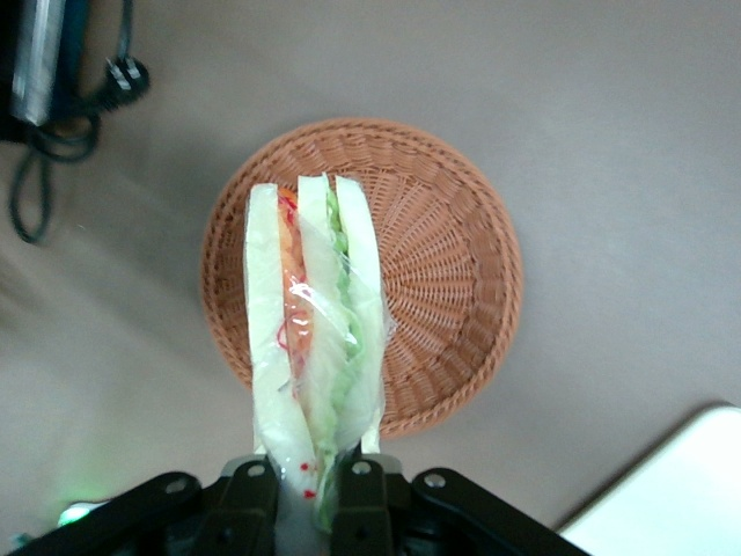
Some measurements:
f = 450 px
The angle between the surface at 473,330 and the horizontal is 58°.
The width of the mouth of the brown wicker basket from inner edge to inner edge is 26.9 cm.
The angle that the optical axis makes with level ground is 77°.
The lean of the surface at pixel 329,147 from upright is 41°.
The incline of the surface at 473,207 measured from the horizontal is 60°.
